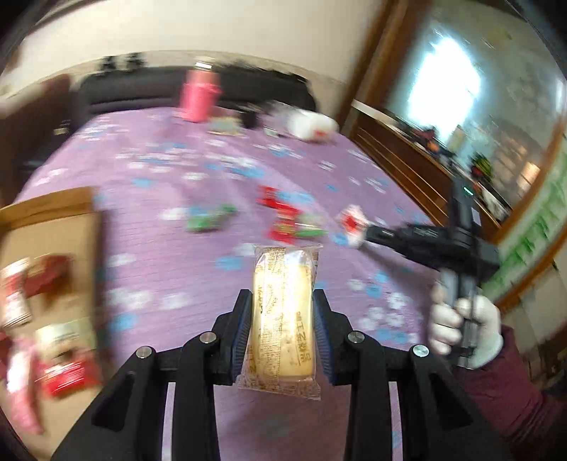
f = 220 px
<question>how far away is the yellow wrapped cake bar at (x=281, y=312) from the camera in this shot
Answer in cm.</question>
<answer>Around 11.2 cm</answer>
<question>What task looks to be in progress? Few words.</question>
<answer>Picking up packaged snacks with grippers</answer>
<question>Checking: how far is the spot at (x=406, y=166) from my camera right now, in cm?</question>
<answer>Around 98.3 cm</answer>
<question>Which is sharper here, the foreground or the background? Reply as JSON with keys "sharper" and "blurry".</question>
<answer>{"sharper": "foreground", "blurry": "background"}</answer>
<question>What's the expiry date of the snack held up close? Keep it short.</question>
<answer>Can't tell from the photo</answer>
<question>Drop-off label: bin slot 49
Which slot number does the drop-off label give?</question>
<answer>The drop-off label gives slot 49.</answer>
